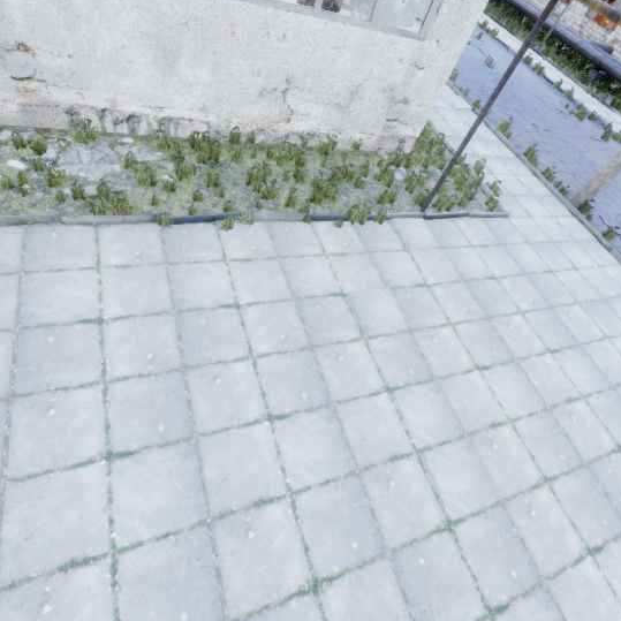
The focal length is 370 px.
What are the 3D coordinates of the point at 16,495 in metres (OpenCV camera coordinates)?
(-3.14, 1.99, 3.94)

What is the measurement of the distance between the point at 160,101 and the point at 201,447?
7.01 m

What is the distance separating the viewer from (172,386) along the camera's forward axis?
5.07m

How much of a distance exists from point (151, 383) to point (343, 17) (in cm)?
792

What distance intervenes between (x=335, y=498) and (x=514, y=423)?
3500mm

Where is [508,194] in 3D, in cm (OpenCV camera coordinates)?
(600, -350, 1117)

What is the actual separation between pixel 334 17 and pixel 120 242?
6152 mm

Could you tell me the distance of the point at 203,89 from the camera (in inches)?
307

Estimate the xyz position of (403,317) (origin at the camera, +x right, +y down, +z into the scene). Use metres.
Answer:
(1.78, 0.14, 6.99)

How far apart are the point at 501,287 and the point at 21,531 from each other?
9.07m

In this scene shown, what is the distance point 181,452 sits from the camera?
461 cm

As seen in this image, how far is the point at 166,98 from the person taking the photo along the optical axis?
7.73m

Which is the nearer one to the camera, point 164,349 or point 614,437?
point 164,349

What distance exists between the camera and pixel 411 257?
8.13 metres

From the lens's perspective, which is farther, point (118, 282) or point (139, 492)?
point (118, 282)

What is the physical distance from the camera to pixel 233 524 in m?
4.29

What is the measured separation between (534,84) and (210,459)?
23.7 metres

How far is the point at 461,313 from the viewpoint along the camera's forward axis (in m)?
7.47

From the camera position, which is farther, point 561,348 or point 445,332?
point 561,348

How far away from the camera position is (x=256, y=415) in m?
5.13

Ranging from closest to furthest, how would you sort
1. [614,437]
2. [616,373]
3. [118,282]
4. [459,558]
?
1. [459,558]
2. [118,282]
3. [614,437]
4. [616,373]

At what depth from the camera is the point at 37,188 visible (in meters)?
6.50

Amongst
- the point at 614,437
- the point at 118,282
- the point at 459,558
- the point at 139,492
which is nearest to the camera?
the point at 139,492
